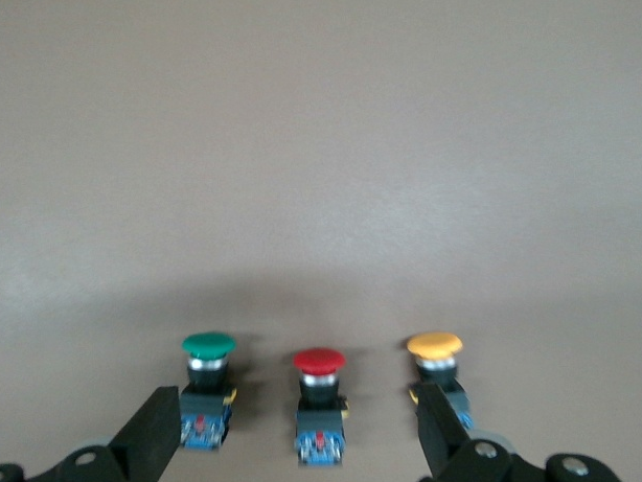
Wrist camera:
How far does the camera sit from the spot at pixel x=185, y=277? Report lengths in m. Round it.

0.32 meters from the camera.

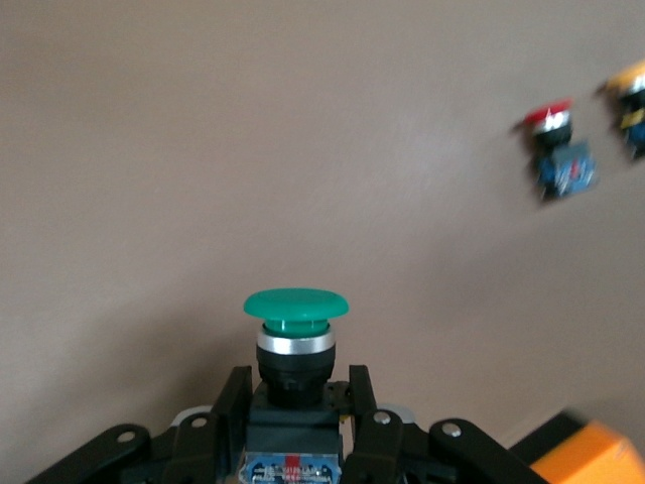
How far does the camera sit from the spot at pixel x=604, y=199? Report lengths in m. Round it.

0.36 meters from the camera.

